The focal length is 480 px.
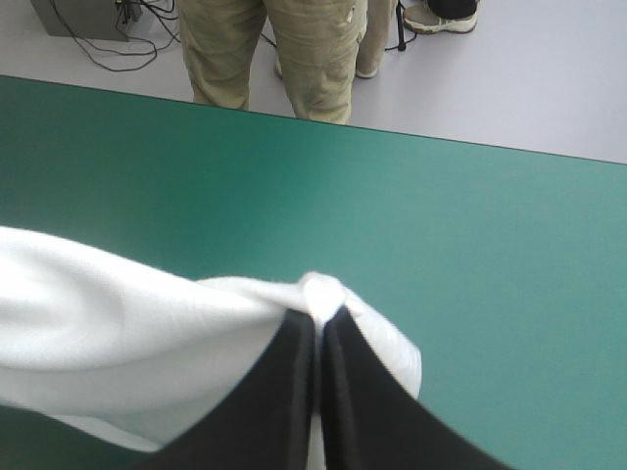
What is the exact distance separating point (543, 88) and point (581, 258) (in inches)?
56.34

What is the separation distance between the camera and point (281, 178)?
1.971 ft

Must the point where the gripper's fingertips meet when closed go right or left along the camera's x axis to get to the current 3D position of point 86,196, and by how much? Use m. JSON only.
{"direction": "left", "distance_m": 0.273}

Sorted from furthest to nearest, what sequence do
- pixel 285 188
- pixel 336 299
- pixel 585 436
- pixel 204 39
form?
pixel 204 39
pixel 285 188
pixel 585 436
pixel 336 299

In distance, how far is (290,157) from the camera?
61.9 cm

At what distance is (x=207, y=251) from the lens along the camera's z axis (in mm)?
548

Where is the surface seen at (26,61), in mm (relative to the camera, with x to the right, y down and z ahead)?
(-1153, -612, 1975)

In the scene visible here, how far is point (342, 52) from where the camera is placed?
995 millimetres

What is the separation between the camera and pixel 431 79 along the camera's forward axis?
1.801m

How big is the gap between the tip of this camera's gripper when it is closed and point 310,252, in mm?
425

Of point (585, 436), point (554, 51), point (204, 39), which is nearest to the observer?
point (585, 436)

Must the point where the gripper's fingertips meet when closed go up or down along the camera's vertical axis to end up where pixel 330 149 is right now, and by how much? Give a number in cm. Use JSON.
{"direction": "up", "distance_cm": 11.4}

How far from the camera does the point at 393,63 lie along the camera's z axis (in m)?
1.853

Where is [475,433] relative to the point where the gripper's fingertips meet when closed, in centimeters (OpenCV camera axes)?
(14.8, 17.0, 32.3)

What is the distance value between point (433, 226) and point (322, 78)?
0.584 metres

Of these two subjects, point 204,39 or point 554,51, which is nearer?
point 204,39

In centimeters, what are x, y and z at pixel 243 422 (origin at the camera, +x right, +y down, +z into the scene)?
(-1.0, 3.0, 7.0)

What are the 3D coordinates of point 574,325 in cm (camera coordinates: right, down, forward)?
(26.8, 11.6, 49.9)

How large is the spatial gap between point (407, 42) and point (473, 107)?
0.401m

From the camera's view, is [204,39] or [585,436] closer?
[585,436]

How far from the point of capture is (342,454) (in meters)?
0.064

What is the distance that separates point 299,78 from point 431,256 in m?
0.637

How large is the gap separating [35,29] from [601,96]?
2.258m

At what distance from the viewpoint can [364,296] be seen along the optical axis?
1.701 ft

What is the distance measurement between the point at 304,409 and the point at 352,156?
1.818 ft

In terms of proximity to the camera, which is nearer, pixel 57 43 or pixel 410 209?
pixel 410 209

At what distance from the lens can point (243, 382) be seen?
3.28 inches
